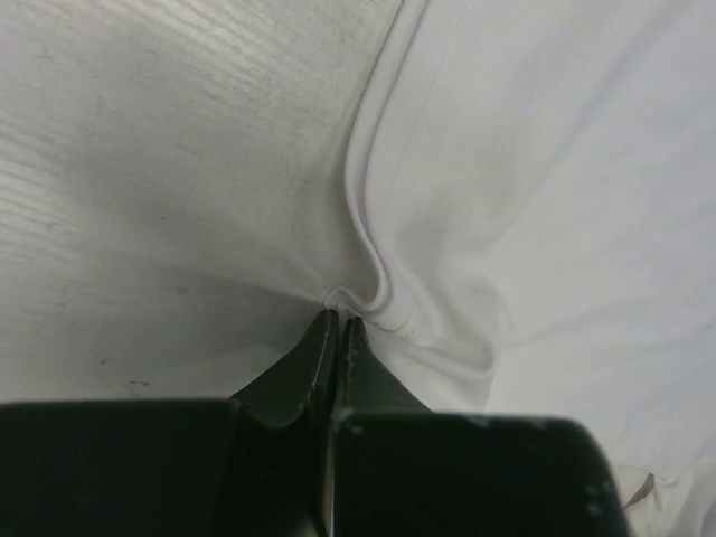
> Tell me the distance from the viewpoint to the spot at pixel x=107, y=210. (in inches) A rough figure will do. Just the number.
4
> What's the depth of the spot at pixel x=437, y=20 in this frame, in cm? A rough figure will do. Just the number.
13
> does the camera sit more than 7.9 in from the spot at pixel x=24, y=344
no
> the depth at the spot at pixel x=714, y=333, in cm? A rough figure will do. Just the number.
27
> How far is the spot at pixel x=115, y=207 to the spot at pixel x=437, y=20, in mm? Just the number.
103
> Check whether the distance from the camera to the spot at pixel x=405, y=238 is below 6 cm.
no
